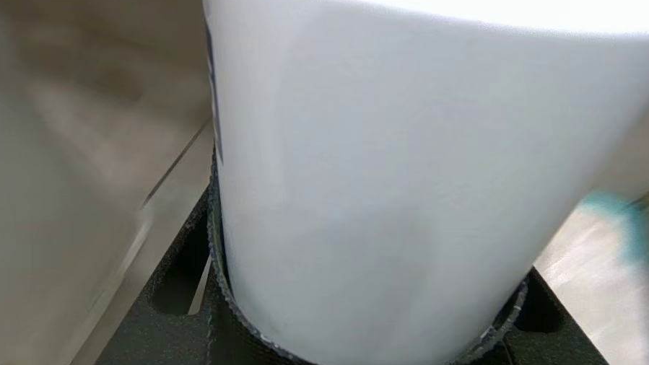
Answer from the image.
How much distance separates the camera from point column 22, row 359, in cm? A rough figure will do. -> 22cm.
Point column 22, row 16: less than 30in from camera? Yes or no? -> Yes
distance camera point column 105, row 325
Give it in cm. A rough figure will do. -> About 28cm from the camera.
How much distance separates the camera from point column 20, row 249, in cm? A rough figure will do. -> About 21cm.
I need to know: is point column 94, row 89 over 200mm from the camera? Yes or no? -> Yes
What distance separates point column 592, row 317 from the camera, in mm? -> Somewhere near 287mm.
